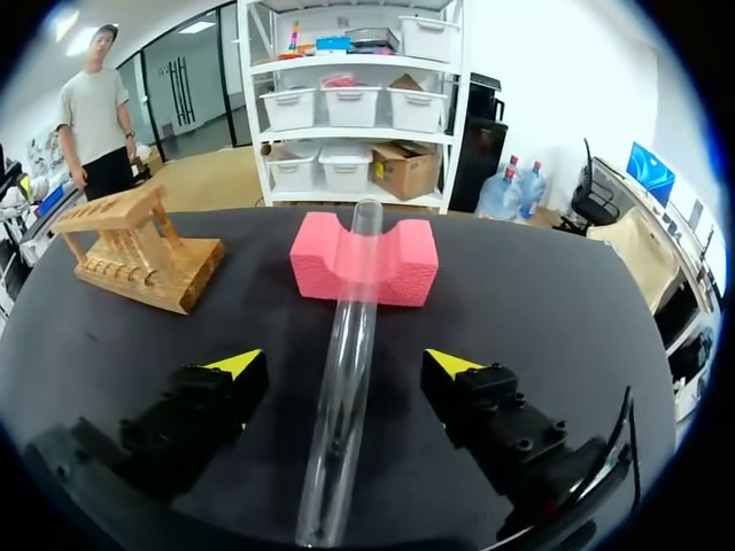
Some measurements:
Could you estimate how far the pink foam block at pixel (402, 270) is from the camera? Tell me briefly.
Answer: The camera is 5.1 inches from the pink foam block at pixel (402, 270).
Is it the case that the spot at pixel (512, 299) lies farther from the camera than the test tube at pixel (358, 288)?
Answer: yes
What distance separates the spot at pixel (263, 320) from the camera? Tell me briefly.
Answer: Roughly 5.6 inches.
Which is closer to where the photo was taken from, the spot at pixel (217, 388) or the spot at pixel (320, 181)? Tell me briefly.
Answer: Should be the spot at pixel (217, 388).
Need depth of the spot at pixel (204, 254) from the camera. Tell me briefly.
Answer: Looks like 6.5 inches.
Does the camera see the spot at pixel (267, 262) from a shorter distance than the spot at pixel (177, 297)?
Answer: no
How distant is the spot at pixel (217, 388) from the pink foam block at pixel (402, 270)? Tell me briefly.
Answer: Roughly 4.1 inches in a straight line.
